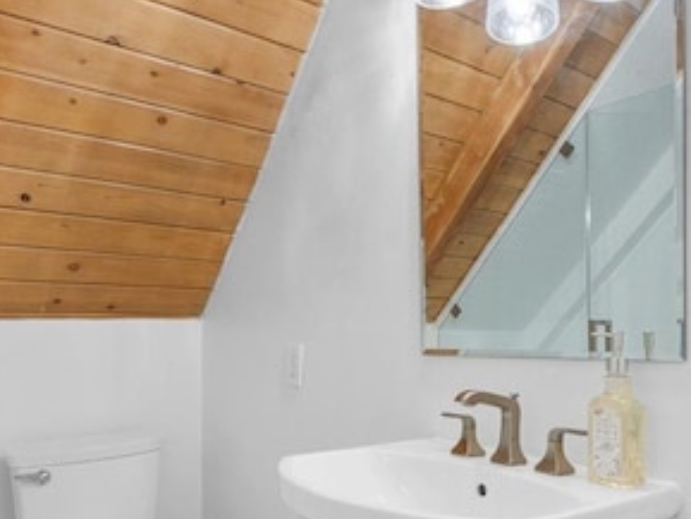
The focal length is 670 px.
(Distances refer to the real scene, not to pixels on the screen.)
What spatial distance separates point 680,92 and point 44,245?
1.75m

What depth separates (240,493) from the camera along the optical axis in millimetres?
2205

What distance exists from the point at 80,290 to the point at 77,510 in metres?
0.68

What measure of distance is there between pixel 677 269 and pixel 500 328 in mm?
389

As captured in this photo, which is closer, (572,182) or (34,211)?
(572,182)

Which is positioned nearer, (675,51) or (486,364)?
(675,51)

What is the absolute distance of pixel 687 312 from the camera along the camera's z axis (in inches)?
38.0

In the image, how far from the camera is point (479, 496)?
3.72 ft

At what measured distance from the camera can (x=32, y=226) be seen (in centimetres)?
201

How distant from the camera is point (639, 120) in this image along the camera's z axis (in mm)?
1073

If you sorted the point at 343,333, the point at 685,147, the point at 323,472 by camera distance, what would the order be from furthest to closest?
the point at 343,333 > the point at 323,472 > the point at 685,147

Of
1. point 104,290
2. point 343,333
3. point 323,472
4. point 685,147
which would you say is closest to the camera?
point 685,147

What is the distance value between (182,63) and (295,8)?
331 mm

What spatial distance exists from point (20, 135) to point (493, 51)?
120 cm

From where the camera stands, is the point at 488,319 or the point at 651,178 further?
the point at 488,319

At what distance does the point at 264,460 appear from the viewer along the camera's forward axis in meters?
2.07

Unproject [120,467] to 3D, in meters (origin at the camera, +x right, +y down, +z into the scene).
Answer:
(-0.68, 0.64, 2.06)

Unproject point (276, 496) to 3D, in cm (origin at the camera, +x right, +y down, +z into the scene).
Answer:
(-20, 73, 200)

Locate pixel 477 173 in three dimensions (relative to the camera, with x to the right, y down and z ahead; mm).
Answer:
(281, -175, 1410)

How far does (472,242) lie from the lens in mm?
1403

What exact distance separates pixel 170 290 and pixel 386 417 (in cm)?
110

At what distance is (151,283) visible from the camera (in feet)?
7.64

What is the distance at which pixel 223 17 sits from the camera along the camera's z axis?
5.97 feet
